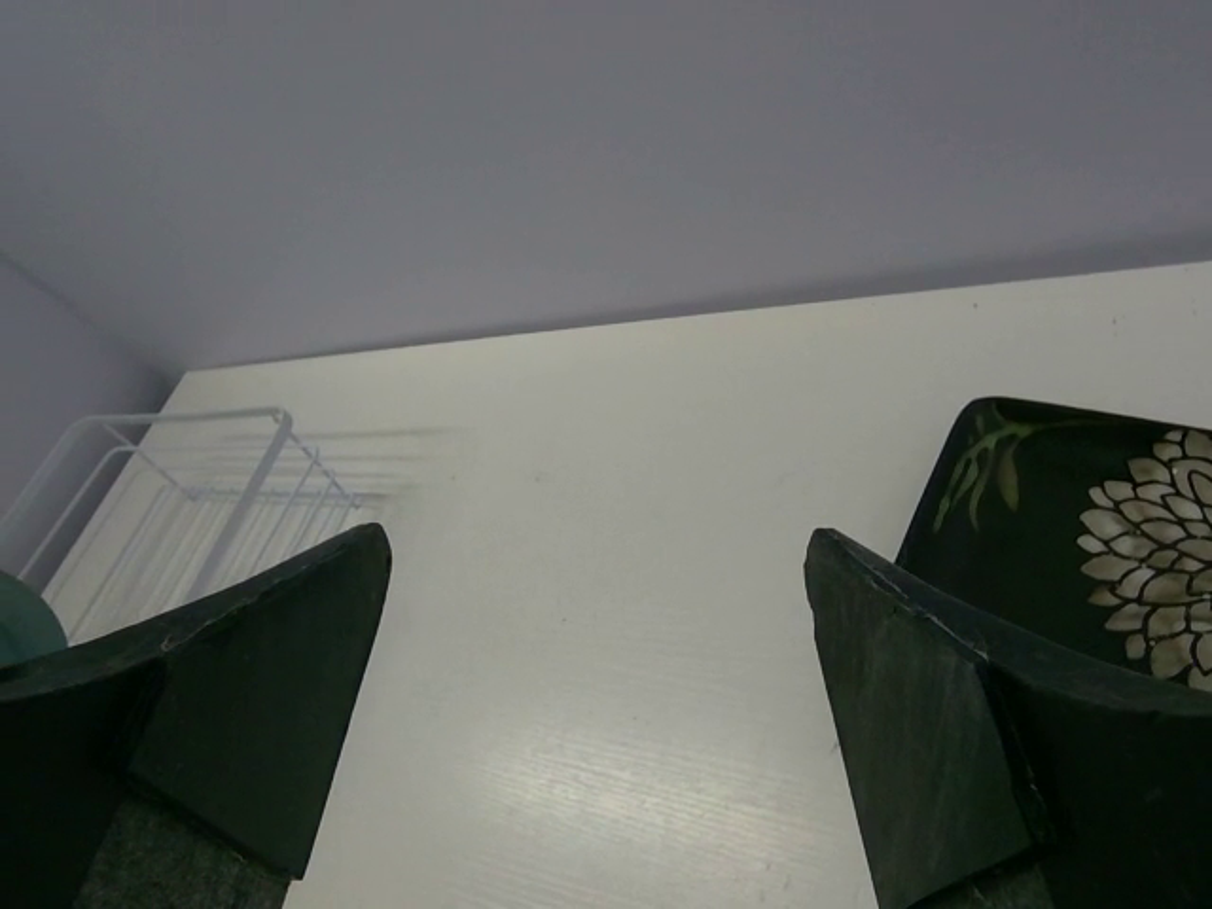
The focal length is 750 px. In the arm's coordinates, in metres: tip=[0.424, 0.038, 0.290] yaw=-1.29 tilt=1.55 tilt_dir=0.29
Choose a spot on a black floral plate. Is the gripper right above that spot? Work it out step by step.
Black floral plate: pixel (1089, 512)
Spot straight below the gripper: (857, 825)
Offset right in the image ≈ 0.139 m
Offset up in the image ≈ 0.126 m
Image right, in the arm's axes = (cos(yaw), sin(yaw)) = (cos(-1.29), sin(-1.29)) = (0.277, -0.961)
Image up, in the arm's axes = (-sin(yaw), cos(yaw)) = (0.961, 0.277)
Move = offset right * image right + offset up * image up = 0.139 * (0.277, -0.961) + 0.126 * (0.961, 0.277) = (0.160, -0.099) m
Goal = tip + move = (0.424, 0.038) + (0.160, -0.099) = (0.584, -0.061) m
Distance to move = sqrt(0.160^2 + (-0.099)^2) = 0.188 m
Lined up (within 0.02 m)? 0.188 >= 0.02, so no
